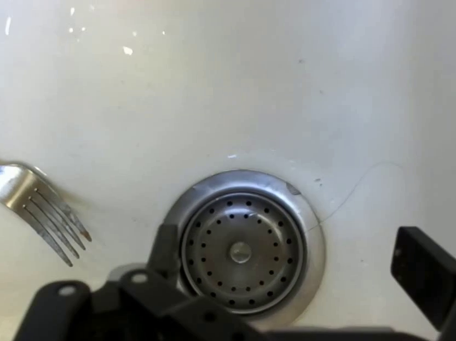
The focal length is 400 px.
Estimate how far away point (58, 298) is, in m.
0.103
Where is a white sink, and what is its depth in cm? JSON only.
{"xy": [211, 98], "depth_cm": 25.0}
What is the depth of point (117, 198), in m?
0.252
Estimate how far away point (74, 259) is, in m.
0.253
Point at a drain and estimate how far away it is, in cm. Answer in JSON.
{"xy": [314, 257], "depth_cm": 26.6}
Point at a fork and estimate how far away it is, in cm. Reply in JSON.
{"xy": [12, 185], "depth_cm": 24.3}
